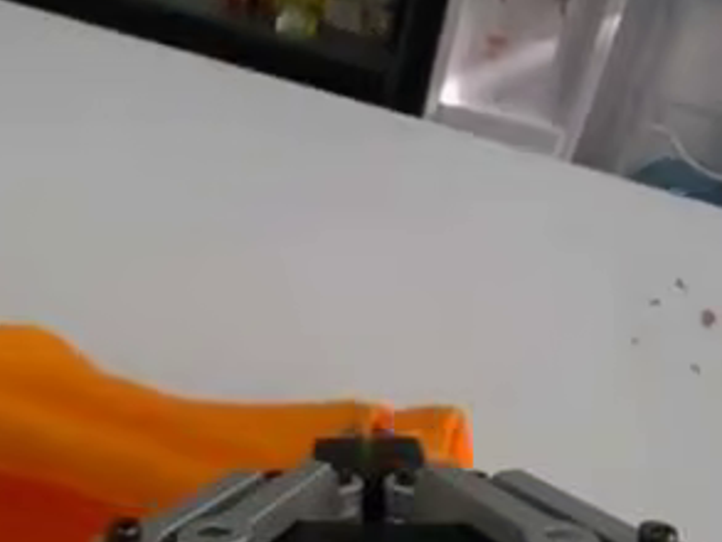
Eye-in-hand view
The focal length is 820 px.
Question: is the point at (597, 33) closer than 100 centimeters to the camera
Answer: Nope.

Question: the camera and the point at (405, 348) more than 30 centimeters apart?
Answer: Yep.

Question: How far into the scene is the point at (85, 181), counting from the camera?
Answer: Around 45.9 centimeters.

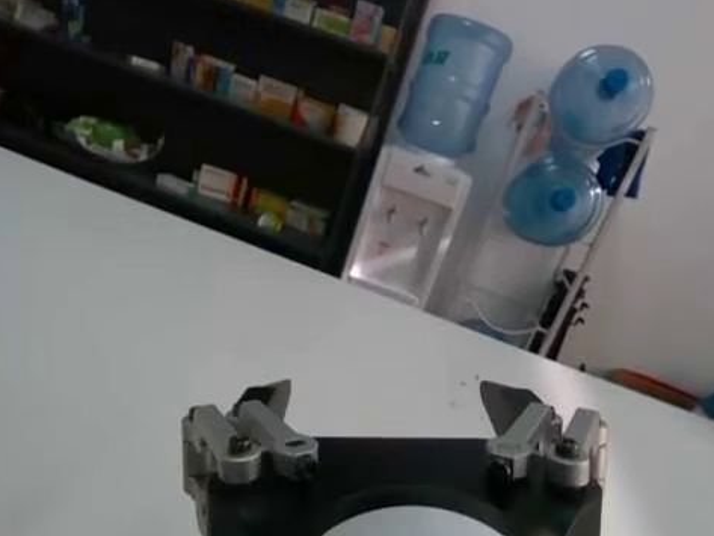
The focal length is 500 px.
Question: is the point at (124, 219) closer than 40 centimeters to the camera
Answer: Nope.

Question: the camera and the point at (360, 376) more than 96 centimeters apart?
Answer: Nope.

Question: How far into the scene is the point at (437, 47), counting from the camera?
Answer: Around 147.1 centimeters.

